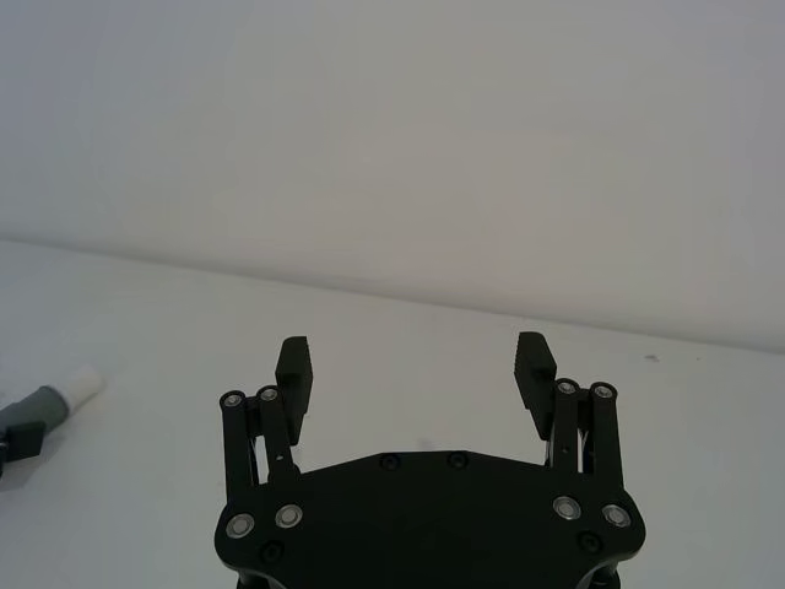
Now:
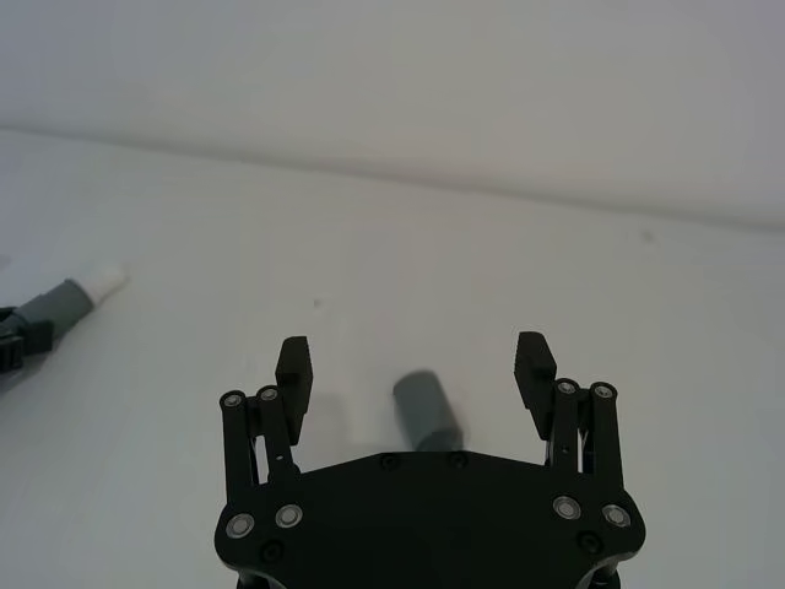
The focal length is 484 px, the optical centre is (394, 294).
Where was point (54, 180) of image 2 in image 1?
[54, 287]
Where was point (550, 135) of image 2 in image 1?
[539, 255]
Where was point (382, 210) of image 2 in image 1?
[373, 324]
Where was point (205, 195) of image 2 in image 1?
[199, 305]
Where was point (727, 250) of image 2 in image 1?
[730, 371]
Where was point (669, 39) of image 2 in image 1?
[643, 169]
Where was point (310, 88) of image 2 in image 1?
[310, 209]
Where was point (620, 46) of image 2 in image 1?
[598, 174]
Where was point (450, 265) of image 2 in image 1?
[440, 380]
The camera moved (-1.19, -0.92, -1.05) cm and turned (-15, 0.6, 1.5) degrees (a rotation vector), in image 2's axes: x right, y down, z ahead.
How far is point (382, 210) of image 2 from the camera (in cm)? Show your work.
In image 1: (373, 324)
Lens distortion: small
Without the rotation = (373, 324) rotated by (15, -0.6, -1.5) degrees = (367, 197)
Parallax in x = 367 − 382 = -15 px
Pixels from centre = 367 − 394 = -27 px
Depth = (focal length × move right − pixels from centre × move ahead) ÷ parallax = (484 × (-1.19) − (-27) × (-1.05)) ÷ (-15) = (-575.96 − 28.35) ÷ (-15) = -604.31 ÷ (-15) = 40.3 cm
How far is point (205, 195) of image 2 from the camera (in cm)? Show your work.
In image 1: (199, 305)
Lens distortion: small
Without the rotation = (199, 305) rotated by (15, -0.6, -1.5) degrees = (186, 181)
Parallax in x = 186 − 205 = -19 px
Pixels from centre = 186 − 394 = -208 px
Depth = (focal length × move right − pixels from centre × move ahead) ÷ parallax = (484 × (-1.19) − (-208) × (-1.05)) ÷ (-19) = (-575.96 − 218.4) ÷ (-19) = -794.36 ÷ (-19) = 41.8 cm
